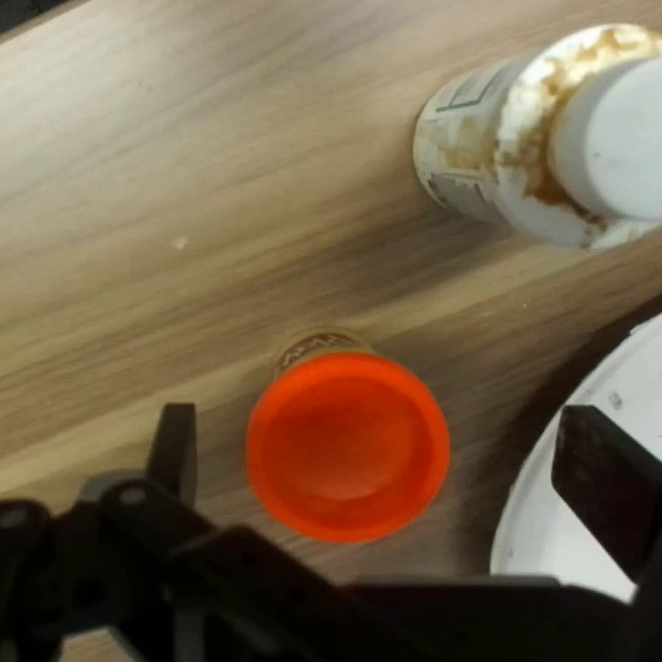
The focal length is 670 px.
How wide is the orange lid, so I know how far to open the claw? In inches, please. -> Somewhere near 2.0 in.
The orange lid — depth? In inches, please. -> 6.7 in or so.
